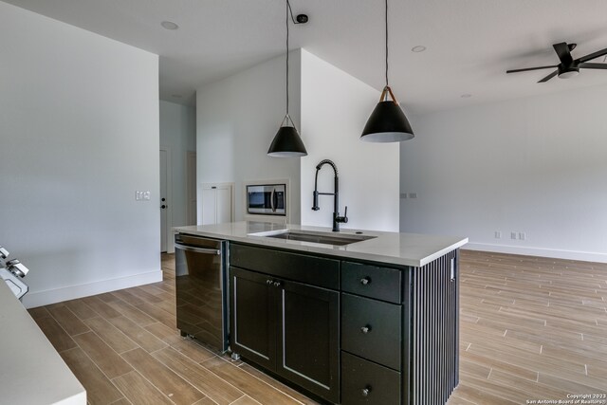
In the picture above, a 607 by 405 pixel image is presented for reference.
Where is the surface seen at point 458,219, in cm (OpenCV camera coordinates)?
(319, 35, 638)

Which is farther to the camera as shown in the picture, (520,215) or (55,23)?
(520,215)

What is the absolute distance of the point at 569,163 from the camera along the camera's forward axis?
206 inches

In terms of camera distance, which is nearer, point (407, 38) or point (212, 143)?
point (407, 38)

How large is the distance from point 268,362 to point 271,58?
344 centimetres

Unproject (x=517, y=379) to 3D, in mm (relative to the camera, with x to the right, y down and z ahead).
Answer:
(1315, 1091, 1905)

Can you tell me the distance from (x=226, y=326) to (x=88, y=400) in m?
0.82

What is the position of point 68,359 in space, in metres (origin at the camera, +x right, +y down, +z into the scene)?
(-1.60, 1.07, 2.11)

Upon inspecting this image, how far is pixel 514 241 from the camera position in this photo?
18.9 ft

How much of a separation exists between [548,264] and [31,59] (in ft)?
23.8

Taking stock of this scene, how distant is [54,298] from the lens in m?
3.18

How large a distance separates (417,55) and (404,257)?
344 cm

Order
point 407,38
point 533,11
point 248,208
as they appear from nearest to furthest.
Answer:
point 533,11, point 407,38, point 248,208

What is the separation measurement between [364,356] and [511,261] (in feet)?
16.1

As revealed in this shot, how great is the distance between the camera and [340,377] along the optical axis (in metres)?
1.53

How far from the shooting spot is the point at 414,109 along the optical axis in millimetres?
6418

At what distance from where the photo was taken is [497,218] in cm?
593

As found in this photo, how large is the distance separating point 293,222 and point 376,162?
2061 millimetres

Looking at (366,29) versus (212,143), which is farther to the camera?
(212,143)

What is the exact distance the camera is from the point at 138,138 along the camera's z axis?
380cm

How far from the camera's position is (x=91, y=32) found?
338 centimetres

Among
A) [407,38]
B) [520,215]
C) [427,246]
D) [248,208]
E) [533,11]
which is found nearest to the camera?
[427,246]

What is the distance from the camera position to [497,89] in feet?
16.9
